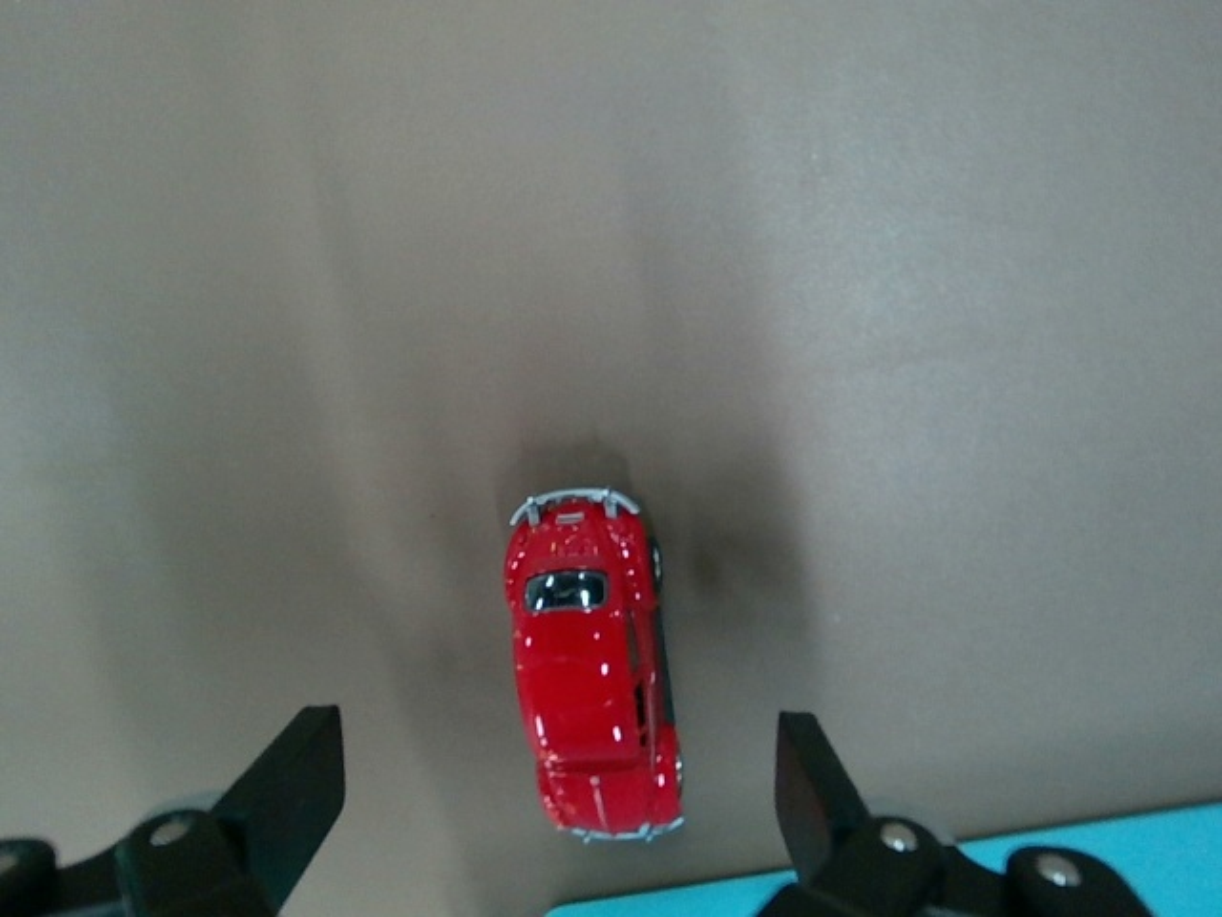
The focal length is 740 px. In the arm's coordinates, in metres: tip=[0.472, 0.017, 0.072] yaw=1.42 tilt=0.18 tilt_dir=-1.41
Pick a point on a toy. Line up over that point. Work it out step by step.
Toy: pixel (583, 562)
Spot straight below the gripper: (600, 652)
Offset right in the image ≈ -0.005 m
Offset up in the image ≈ 0.022 m
Image right, in the arm's axes = (cos(yaw), sin(yaw)) = (cos(1.42), sin(1.42)) = (0.150, 0.989)
Image up, in the arm's axes = (-sin(yaw), cos(yaw)) = (-0.989, 0.150)
Move = offset right × image right + offset up × image up = -0.005 × (0.150, 0.989) + 0.022 × (-0.989, 0.150) = (-0.023, -0.002) m
Goal = tip + move = (0.472, 0.017) + (-0.023, -0.002) = (0.449, 0.015) m
Length of the move = √((-0.023)² + (-0.002)²) = 0.023 m
Already lined up (within 0.02 m)? 0.023 ≥ 0.02, so no
